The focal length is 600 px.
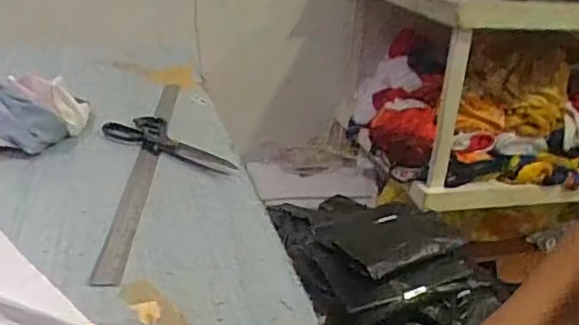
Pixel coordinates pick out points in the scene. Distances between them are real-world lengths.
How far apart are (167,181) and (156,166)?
4.1cm

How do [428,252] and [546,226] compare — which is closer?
[428,252]

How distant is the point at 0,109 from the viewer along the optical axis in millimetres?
845

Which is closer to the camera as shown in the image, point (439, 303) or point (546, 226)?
point (439, 303)

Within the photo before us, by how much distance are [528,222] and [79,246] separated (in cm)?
158.5

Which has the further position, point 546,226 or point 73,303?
point 546,226

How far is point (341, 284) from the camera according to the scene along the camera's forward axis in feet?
3.550

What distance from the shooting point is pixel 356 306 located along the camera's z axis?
3.525ft

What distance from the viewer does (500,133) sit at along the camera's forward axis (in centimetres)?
160.2

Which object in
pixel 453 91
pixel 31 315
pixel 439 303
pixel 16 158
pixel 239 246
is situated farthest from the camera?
pixel 453 91

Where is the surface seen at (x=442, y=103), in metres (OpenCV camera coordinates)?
(0.401, -0.154, 1.569)

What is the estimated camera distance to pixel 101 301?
54.5 centimetres

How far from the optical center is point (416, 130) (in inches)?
61.59

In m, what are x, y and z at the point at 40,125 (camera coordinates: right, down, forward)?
(-0.346, -0.051, 0.835)

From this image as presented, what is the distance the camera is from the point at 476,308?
3.883ft

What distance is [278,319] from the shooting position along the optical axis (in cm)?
53.3

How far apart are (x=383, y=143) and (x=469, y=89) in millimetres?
274

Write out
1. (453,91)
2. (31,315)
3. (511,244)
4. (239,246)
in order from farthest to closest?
(511,244) → (453,91) → (239,246) → (31,315)

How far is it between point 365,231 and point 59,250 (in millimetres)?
663

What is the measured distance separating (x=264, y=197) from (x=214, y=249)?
137.7cm

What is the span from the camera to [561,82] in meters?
1.574

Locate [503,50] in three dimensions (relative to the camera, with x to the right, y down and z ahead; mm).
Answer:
(558, -293, 1568)

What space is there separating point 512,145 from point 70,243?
4.203 ft
